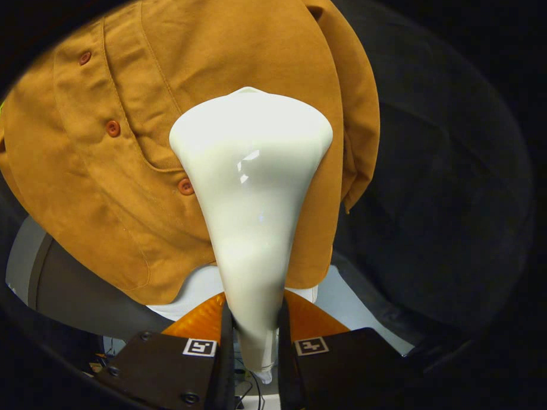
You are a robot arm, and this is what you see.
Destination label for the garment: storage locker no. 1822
How far from the camera would you say the spot at (93, 190) is (millimeters)? The spot at (93, 190) has a depth from the camera of 124 millimetres.
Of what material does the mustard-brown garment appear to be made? It appears to be made of woven fabric.
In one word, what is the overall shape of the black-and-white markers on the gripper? Square
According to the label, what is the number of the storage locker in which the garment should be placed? Locker no. 1822
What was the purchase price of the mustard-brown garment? The price of the garment cannot be determined from the photo.
is the mustard-brown button-front shirt located at (127, 184) nearer to camera compared to the spot at (138, 297)
Return a boolean. True
What's the range from the camera to the spot at (313, 195) (millimeters)? The estimated depth of the spot at (313, 195) from the camera is 170 millimetres.
From this vantage point, how far off is the spot at (316, 94) (millimeters)? The depth of the spot at (316, 94) is 119 millimetres.
